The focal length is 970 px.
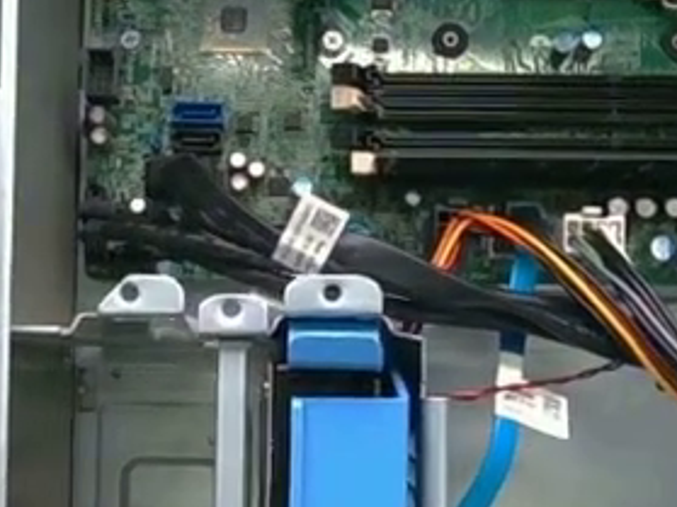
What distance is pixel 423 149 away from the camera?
30.7 cm

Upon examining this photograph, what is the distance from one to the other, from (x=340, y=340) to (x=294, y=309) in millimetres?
10

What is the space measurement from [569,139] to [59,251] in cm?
16.2

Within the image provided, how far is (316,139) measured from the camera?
31.8 cm

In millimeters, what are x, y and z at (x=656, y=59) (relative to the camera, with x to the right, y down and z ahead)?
(103, -63, 326)

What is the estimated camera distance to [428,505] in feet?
0.58

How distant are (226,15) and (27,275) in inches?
4.89

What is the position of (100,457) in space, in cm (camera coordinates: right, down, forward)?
(-8.0, 6.9, 31.7)

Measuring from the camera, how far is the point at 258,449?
176mm

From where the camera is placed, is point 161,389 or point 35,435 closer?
point 35,435

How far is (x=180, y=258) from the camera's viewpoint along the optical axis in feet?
0.87

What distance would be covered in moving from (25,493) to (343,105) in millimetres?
148

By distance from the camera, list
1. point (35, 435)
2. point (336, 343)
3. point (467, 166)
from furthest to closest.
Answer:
point (467, 166) > point (35, 435) > point (336, 343)

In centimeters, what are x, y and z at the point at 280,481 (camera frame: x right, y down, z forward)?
(-1.1, 4.1, 17.2)

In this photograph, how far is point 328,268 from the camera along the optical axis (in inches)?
9.73

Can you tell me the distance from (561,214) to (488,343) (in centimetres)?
4.8

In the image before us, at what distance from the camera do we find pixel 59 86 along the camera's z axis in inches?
11.16

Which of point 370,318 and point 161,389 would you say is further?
point 161,389

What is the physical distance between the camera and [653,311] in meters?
0.27

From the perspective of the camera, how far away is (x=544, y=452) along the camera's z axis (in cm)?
32.9

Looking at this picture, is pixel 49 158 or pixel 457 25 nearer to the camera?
pixel 49 158

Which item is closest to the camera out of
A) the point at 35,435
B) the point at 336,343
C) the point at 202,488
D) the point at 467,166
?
the point at 336,343

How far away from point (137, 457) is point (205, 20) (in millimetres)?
147
